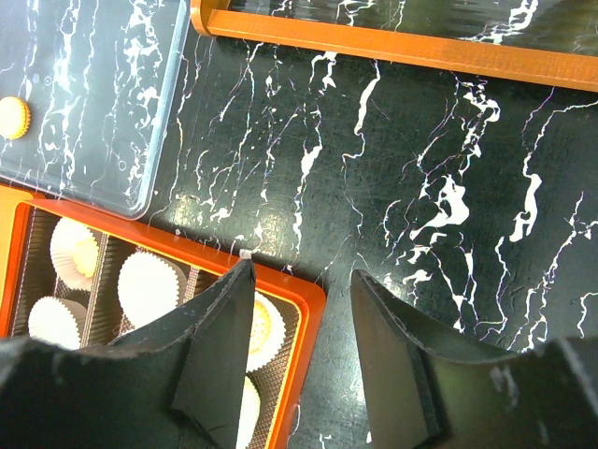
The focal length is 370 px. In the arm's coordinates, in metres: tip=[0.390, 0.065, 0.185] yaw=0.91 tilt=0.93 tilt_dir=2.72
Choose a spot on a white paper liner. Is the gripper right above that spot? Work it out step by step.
White paper liner: at (152, 282)
Spot straight below the gripper: (363, 255)
Gap right in the image ≈ -0.191 m
Gap up in the image ≈ -0.026 m
Image right, in the arm's axes = (cos(yaw), sin(yaw)) = (cos(0.91), sin(0.91)) = (0.614, 0.790)
Image up, in the arm's axes = (-sin(yaw), cos(yaw)) = (-0.790, 0.614)
Move = gap right × image right + gap up × image up = -0.191 × (0.614, 0.790) + (-0.026) × (-0.790, 0.614) = (-0.097, -0.167) m
New position = tip + move = (0.390, 0.065) + (-0.097, -0.167) = (0.293, -0.102) m
Length of the move = √((-0.097)² + (-0.167)²) = 0.193 m
Lined up (within 0.02 m)? 0.193 ≥ 0.02, so no
